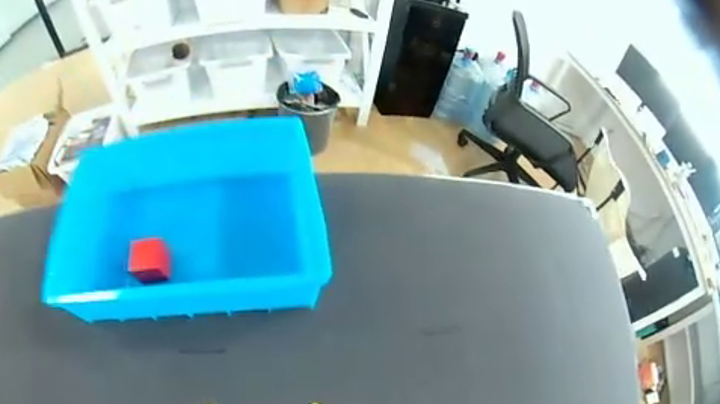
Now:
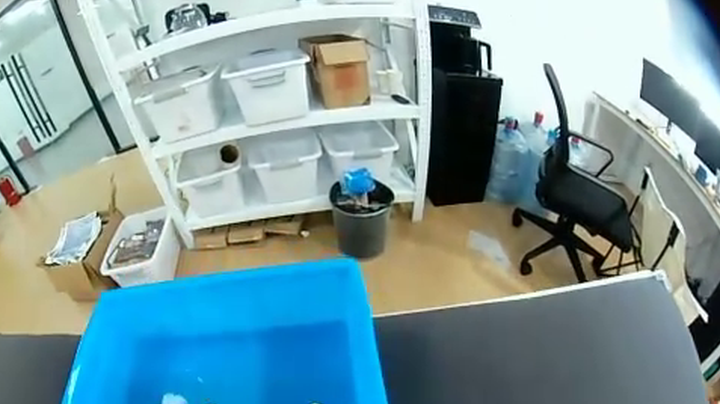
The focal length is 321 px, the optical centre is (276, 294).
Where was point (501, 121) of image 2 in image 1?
[461, 50]
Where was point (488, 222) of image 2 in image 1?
[432, 137]
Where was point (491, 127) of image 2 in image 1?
[448, 53]
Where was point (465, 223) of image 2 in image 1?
[410, 135]
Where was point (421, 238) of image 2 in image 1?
[364, 142]
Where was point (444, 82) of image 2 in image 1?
[407, 5]
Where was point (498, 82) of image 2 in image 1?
[463, 15]
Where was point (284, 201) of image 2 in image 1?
[231, 97]
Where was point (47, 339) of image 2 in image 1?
[20, 216]
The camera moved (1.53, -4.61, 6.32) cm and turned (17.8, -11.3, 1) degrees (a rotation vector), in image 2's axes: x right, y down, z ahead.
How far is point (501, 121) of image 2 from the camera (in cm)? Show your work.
Same point in image 1: (461, 50)
Lens distortion: too large to triangulate
Depth by eye: about 116.0 cm
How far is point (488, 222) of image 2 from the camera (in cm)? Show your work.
Same point in image 1: (432, 137)
Lens distortion: too large to triangulate
Depth by eye: about 128.4 cm
